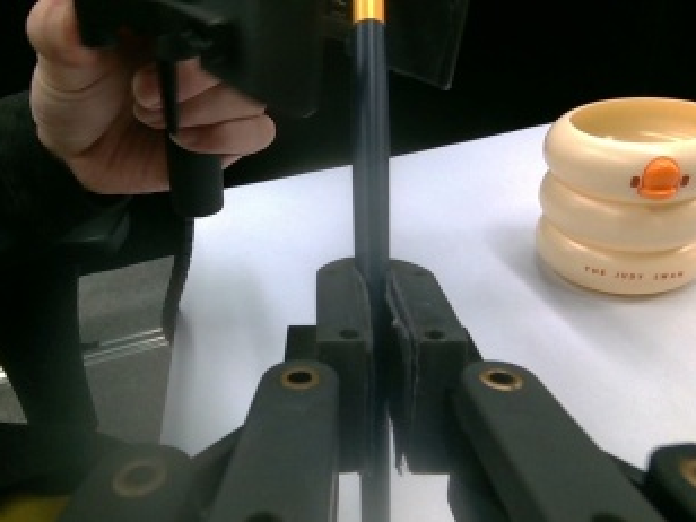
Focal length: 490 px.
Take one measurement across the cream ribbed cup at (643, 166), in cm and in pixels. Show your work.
Real size ≈ 12.7 cm
Edges: (628, 292), (652, 97)
Size in the image = √((652 - 628)² + (292 - 97)²) = 196 px
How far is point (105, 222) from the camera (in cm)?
38.1
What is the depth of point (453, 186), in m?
0.47
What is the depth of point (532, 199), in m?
0.42
